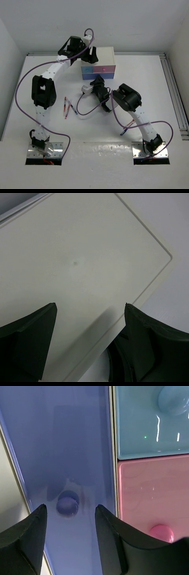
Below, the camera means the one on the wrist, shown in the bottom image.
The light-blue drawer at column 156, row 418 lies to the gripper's right.
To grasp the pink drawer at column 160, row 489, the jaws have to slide right.
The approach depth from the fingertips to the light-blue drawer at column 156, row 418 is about 2.4 centimeters.
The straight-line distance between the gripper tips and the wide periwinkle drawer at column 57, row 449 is 5.0 centimeters.
